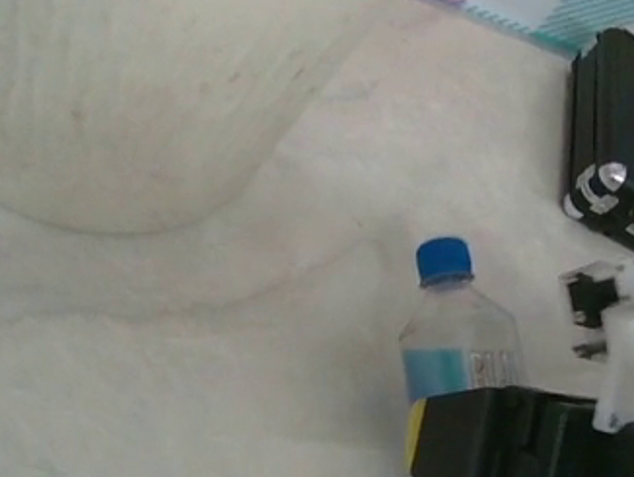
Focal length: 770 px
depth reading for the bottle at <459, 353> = 0.394 m
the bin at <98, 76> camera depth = 0.308 m
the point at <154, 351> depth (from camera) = 0.415 m
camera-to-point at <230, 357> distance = 0.431 m
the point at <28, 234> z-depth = 0.418 m
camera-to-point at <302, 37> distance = 0.296 m
